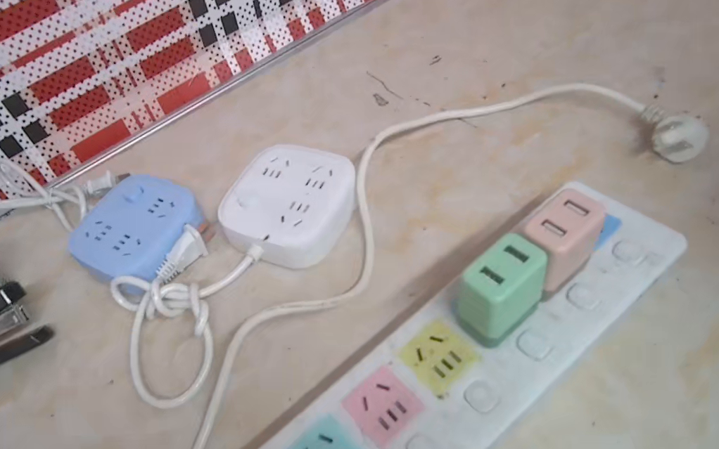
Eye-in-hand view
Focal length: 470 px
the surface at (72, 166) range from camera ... 53.4 centimeters
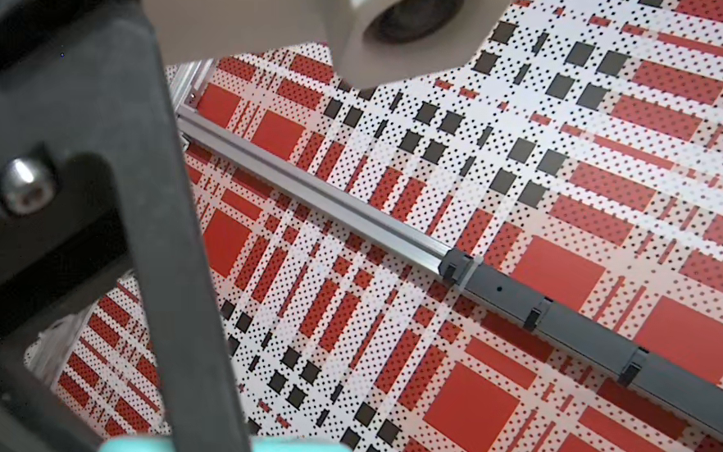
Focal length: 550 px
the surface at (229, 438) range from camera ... 6.9 centimeters
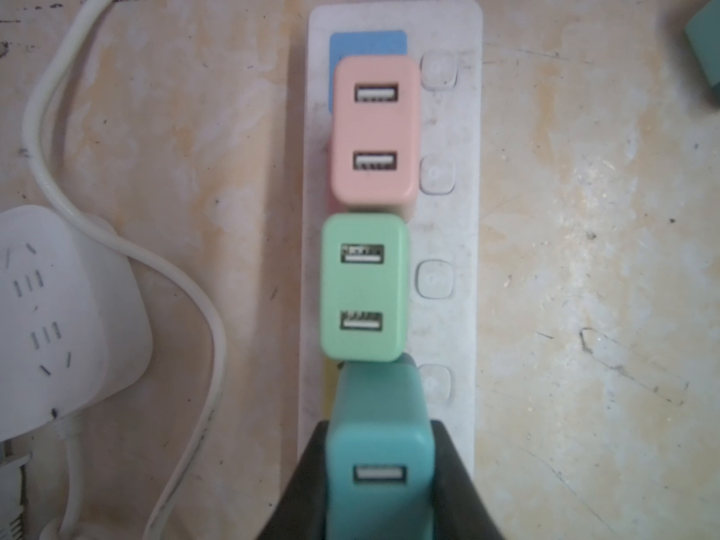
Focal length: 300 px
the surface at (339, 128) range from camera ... 8.6 centimeters
